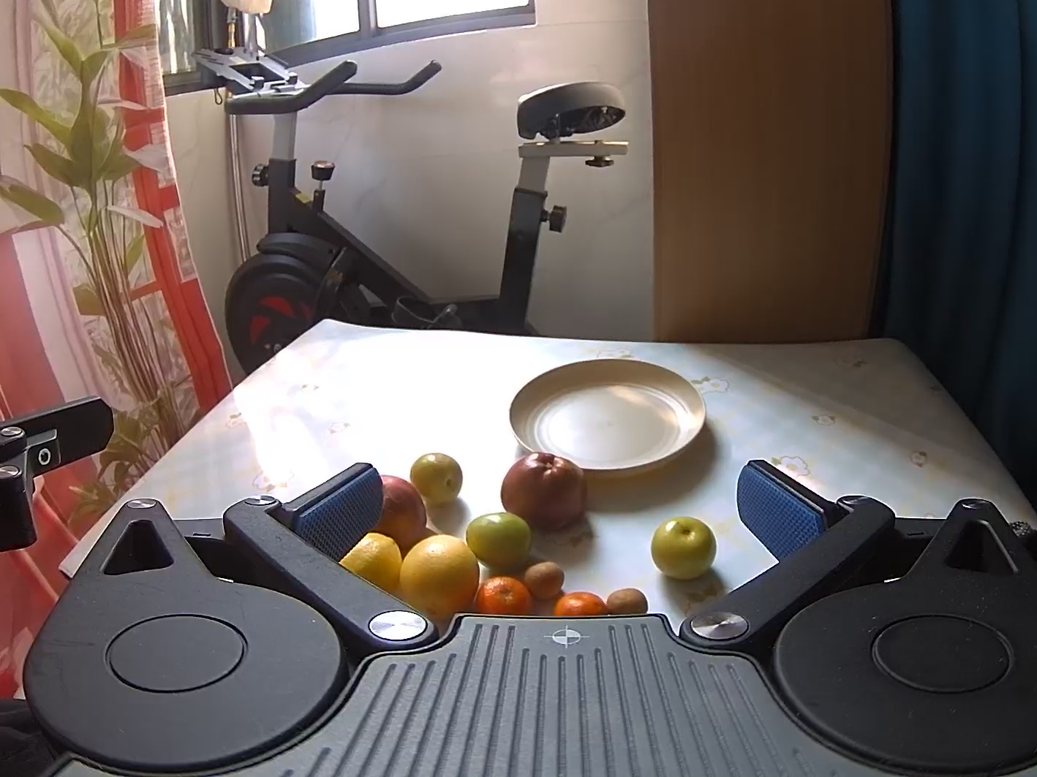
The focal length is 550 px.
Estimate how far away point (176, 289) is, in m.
0.85
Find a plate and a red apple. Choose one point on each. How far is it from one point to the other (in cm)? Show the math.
Plate: pixel (615, 415), depth ≈ 56.0 cm
Red apple: pixel (542, 488), depth ≈ 40.7 cm
Gap across the image ≈ 7.8 cm
Depth gap = 56.0 - 40.7 = 15.3 cm
Total distance = sqrt(gap across the image^2 + depth gap^2) = sqrt(7.8^2 + 15.3^2) = 17.2 cm
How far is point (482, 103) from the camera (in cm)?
121.0
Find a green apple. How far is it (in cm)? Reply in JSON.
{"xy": [684, 541], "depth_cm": 35.2}
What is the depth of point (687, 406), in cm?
54.4
